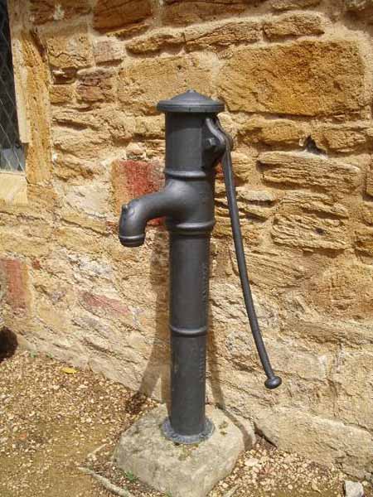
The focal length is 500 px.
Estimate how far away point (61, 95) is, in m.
2.385
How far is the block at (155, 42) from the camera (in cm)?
209.6
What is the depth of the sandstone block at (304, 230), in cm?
191.7
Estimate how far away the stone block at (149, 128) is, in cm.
219.3
